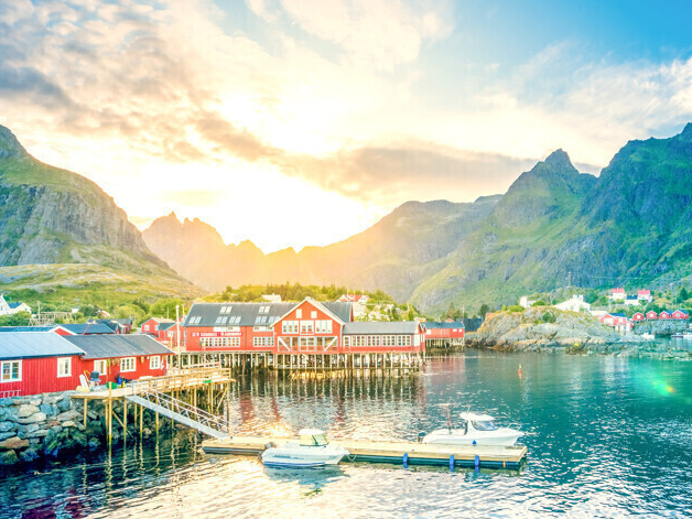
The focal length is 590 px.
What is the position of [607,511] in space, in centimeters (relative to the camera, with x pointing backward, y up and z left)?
(-2967, -1405, -1441)

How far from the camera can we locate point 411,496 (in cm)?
3507

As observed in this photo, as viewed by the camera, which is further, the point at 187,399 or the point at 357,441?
the point at 187,399

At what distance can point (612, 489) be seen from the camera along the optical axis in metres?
33.4

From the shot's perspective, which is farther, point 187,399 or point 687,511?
point 187,399

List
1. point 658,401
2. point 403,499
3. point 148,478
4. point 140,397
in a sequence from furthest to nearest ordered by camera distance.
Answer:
point 658,401, point 140,397, point 148,478, point 403,499

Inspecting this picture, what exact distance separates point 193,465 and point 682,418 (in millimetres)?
46002

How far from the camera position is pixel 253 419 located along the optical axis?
209 ft

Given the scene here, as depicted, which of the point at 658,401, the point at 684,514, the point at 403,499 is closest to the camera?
the point at 684,514

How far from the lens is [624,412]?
59418 millimetres

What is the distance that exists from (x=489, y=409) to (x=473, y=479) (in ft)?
92.2

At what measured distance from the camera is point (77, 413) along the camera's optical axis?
51.7m

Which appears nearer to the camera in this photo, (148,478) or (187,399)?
(148,478)

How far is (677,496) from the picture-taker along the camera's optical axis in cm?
3128

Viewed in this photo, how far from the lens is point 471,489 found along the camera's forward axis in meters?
35.7

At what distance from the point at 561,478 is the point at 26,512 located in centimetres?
3101

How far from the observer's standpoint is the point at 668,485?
1315 inches

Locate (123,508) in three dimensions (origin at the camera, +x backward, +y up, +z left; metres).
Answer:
(-35.89, -14.21, 12.01)

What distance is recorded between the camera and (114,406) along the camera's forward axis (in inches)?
2250

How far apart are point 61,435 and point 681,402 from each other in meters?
62.3

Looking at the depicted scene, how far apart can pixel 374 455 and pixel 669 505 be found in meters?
21.0

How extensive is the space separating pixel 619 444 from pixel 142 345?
164 ft

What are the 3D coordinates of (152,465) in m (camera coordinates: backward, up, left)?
(-46.66, -15.40, 13.62)
